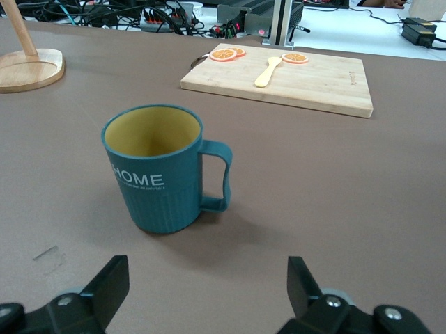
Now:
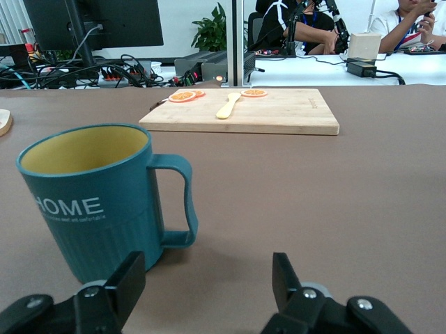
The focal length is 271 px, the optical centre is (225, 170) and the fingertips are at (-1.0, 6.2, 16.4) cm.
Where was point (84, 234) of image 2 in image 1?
[148, 197]
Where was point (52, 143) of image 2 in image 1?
[124, 120]
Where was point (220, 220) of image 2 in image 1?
[248, 190]
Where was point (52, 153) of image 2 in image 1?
[125, 129]
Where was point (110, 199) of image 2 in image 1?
[169, 176]
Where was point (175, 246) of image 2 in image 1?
[210, 210]
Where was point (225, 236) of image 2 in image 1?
[250, 206]
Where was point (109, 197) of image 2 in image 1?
[169, 175]
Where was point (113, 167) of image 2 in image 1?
[175, 154]
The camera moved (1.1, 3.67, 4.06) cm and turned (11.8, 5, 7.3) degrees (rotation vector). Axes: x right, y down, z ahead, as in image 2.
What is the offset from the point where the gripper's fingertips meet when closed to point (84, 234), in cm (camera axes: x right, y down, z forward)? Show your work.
In image 1: (148, 197)
Lens distortion: small
Without the rotation = (148, 197) rotated by (-11.8, -5, -7.3) degrees = (125, 269)
Parallax in x = 125 - 84 = 41 px
Pixels from centre = 125 - 225 = -100 px
Depth = (focal length × move right - pixels from centre × move ahead) / parallax = (271 × 1.1 - (-100) × 4.06) / 41 = (298.1 - (-406)) / 41 = 704.1 / 41 = 17.2 cm
Right of the camera = (x - centre x) × depth / focal length = (84 - 225) × 17.2 / 271 = -8.9 cm
Down from the camera = (y - centre y) × depth / focal length = (234 - 170) × 17.2 / 271 = 4.1 cm
From the fingertips = (right, down, depth) - fingertips = (-8.9, 4.1, 17.2) - (-1.0, 6.2, 16.4) = (-7.9, -2.1, 0.8) cm
Between the fingers? no
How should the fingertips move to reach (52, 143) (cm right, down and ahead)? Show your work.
In image 1: (124, 120)
Lens distortion: small
Without the rotation = (124, 120) rotated by (-11.8, -5, -7.3) degrees = (95, 190)
Parallax in y = 190 - 143 = 47 px
Pixels from centre = 190 - 170 = 20 px
Depth = (focal length × move down - pixels from centre × move ahead) / parallax = (271 × 3.67 - 20 × 4.06) / 47 = (994.57 - 81.2) / 47 = 913.37 / 47 = 19.4 cm
Right of the camera = (x - centre x) × depth / focal length = (52 - 225) × 19.4 / 271 = -12.4 cm
Down from the camera = (y - centre y) × depth / focal length = (143 - 170) × 19.4 / 271 = -1.9 cm
From the fingertips = (right, down, depth) - fingertips = (-12.4, -1.9, 19.4) - (-1.0, 6.2, 16.4) = (-11.4, -8.1, 3.0) cm
Between the fingers? no
